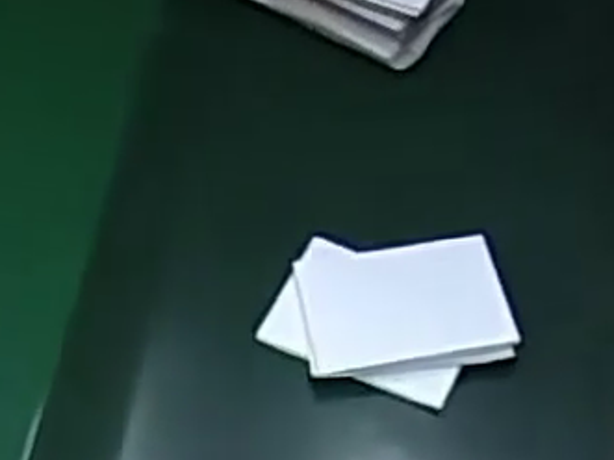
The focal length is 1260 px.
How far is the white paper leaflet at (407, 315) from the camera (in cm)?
68.4
